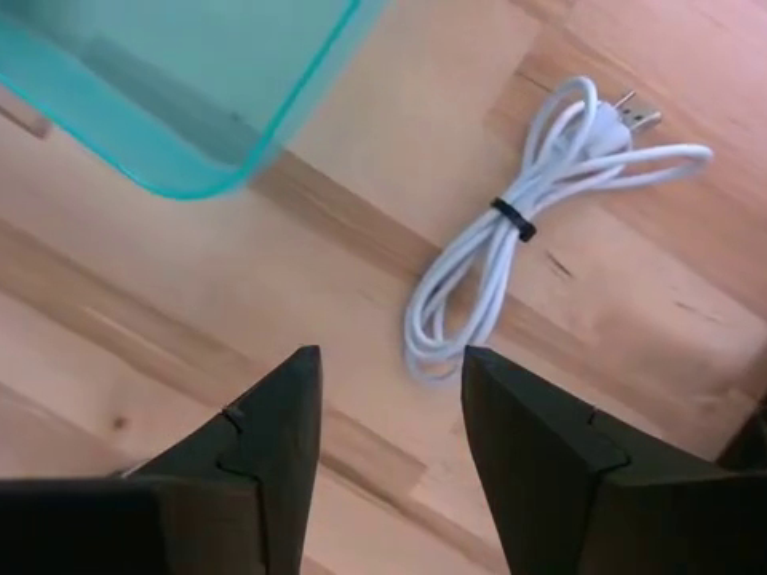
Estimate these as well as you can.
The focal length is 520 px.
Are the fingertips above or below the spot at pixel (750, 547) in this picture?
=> Above.
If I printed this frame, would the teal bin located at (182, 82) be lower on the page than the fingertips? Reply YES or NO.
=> NO.
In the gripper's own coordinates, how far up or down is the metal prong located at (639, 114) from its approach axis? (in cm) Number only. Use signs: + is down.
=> -4.8
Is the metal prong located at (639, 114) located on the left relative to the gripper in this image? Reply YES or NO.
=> NO.
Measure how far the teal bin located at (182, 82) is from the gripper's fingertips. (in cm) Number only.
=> 13.4
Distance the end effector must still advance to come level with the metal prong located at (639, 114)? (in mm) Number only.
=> 99
